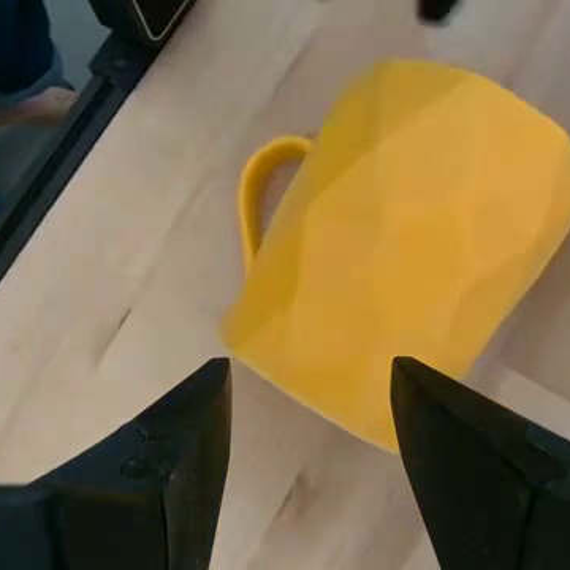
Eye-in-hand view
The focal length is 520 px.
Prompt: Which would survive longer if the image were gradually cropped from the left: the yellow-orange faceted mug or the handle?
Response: the yellow-orange faceted mug

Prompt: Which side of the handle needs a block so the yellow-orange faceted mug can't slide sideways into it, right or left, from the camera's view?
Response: right

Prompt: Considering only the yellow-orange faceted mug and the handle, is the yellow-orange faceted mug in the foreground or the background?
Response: the foreground

